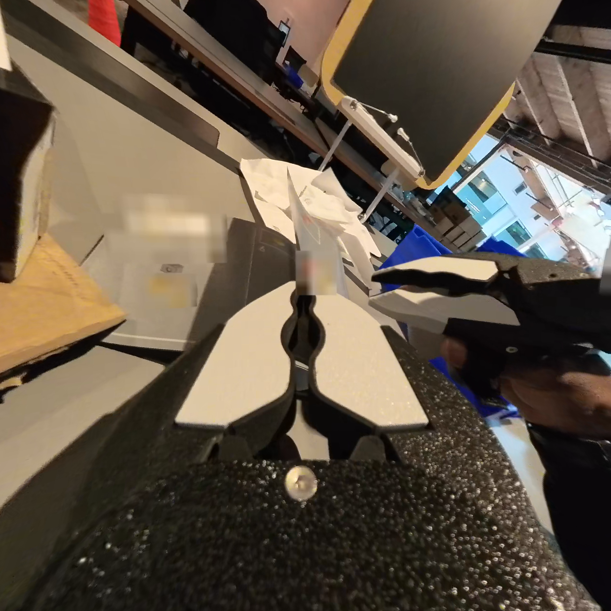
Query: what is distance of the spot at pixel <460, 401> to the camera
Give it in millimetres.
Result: 69 mm
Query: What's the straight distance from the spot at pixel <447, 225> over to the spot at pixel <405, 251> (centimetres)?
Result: 247.0 cm
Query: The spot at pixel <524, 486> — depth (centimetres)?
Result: 33.1 cm
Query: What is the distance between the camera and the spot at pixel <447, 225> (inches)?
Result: 98.7 in
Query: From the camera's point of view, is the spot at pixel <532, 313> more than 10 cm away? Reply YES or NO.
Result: YES
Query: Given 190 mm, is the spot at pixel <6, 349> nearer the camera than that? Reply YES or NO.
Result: YES
